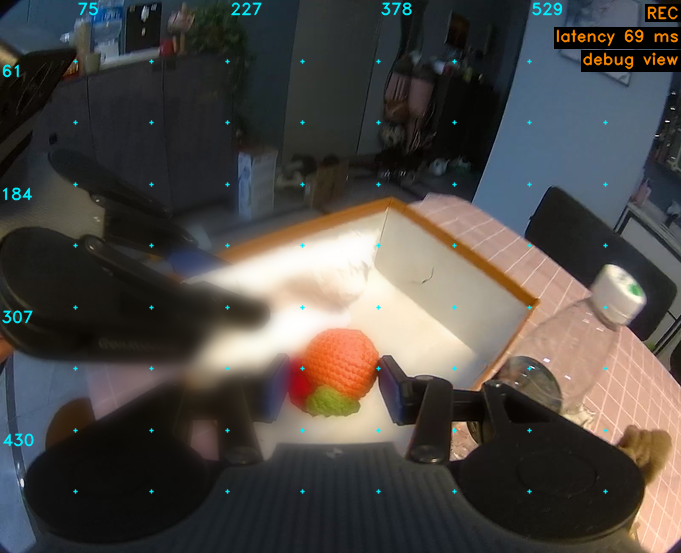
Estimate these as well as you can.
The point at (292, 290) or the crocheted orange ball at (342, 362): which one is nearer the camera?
The crocheted orange ball at (342, 362).
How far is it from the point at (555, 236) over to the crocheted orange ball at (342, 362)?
67.1 cm.
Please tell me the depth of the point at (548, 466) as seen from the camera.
4.5 cm.
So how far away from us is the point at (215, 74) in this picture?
123.1 cm.
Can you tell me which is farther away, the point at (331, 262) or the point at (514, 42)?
The point at (514, 42).
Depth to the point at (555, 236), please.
58.4 cm.
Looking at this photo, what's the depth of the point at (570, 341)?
14.6 cm.
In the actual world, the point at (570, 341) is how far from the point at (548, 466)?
13.6 cm.
